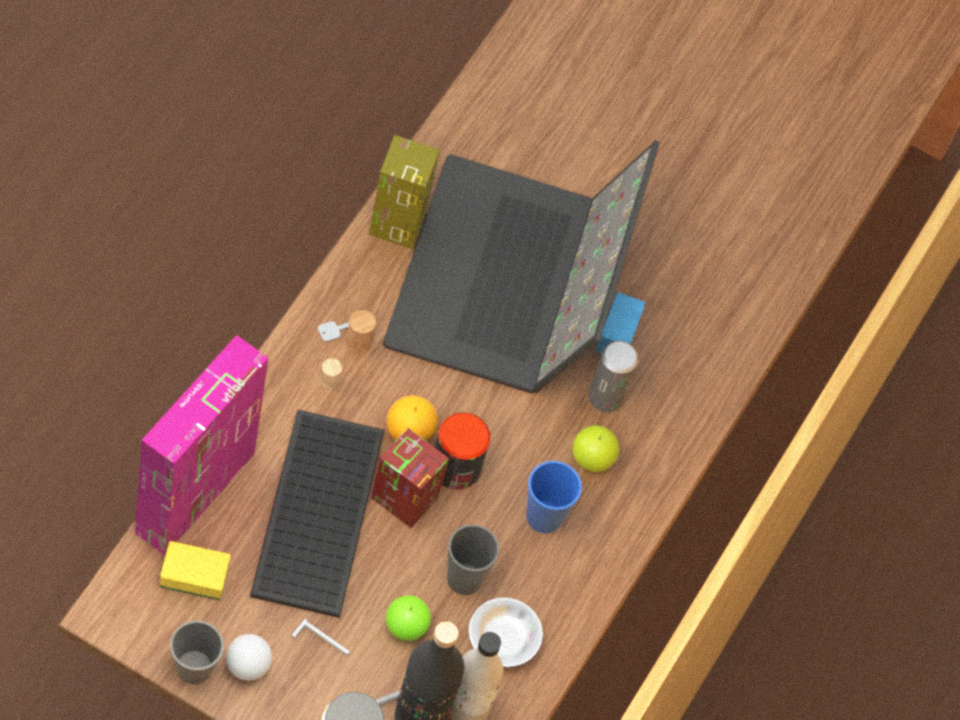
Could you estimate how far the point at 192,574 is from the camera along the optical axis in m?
4.54

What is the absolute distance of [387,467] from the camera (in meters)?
4.56

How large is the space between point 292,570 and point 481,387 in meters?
0.42

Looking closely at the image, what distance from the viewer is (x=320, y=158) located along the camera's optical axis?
580.9cm

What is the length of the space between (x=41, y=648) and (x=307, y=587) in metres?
0.89

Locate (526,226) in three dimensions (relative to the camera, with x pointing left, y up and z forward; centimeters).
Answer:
(-7.0, 20.1, 490.1)

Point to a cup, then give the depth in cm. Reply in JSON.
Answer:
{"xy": [470, 558], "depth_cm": 462.5}

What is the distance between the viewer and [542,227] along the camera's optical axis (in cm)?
490.5

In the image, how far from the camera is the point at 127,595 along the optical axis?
14.948 ft

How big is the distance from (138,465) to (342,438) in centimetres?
88.0

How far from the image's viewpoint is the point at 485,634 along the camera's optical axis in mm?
4345

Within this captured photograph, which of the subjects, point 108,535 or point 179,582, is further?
point 108,535

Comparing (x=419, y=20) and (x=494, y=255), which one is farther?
(x=419, y=20)

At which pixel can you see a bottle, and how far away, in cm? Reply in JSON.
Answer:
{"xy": [432, 678], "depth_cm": 433.2}

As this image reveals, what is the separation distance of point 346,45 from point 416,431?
1.44m

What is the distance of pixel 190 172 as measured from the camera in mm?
5762

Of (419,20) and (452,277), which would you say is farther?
(419,20)

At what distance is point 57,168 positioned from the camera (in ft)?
18.80

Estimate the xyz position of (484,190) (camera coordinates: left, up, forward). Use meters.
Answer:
(-0.007, 0.257, 4.922)
